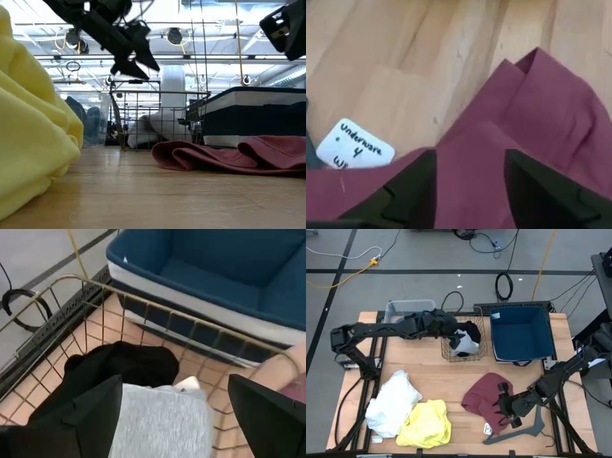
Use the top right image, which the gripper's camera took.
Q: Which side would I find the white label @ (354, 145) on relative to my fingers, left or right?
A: Left.
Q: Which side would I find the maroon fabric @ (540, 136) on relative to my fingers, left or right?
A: Right.
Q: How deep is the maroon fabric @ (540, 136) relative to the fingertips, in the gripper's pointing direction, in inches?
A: About 4.1in.
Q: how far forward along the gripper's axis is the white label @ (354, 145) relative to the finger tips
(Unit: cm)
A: About 10.0cm.
